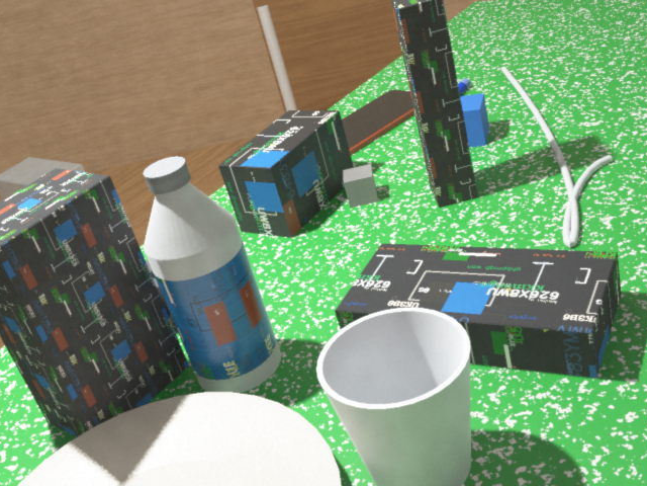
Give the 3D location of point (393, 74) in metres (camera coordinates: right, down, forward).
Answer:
(0.096, -0.230, 1.128)

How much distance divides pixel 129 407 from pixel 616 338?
35.5cm

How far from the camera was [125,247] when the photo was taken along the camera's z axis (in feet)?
1.958

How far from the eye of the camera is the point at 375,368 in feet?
1.695

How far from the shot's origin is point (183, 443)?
22.51 inches

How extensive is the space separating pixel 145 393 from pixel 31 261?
14.9cm

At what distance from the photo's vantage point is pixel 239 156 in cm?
80.9

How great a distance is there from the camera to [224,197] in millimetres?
923

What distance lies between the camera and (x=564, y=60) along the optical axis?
101.7 cm

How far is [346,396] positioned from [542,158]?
0.414 meters

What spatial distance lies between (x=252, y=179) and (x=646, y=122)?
1.294 ft

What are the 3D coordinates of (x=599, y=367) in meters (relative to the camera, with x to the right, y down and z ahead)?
(0.182, 0.081, 0.548)

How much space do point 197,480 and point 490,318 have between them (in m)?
0.223

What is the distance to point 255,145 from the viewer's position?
0.823m

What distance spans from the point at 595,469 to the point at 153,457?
290mm

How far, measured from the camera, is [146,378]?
629 millimetres

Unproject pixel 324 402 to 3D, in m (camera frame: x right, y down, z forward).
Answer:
(0.000, 0.113, 0.586)

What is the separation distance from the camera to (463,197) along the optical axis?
779 mm
